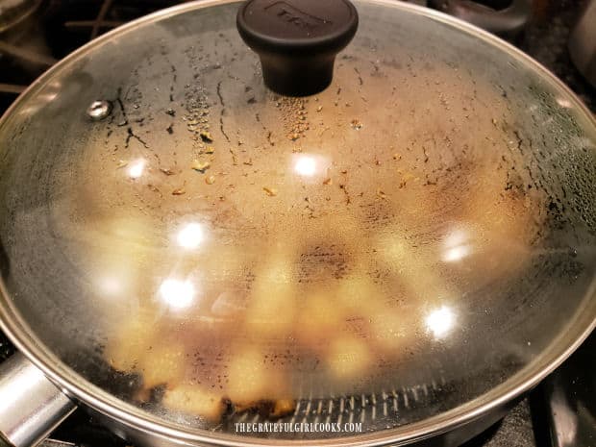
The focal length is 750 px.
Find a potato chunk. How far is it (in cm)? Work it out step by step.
Location: (195, 402)
Endpoints: (164, 394), (225, 409)
Size in pixels = √((225 - 164)² + (409 - 394)²) = 63 px
Real size ≈ 2.9 cm
Depth = focal length · real size / size in pixels = 750 · 2.9 / 63 = 34.5 cm
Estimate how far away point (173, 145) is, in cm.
38.9
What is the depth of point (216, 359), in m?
0.353
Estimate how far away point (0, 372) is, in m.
0.375
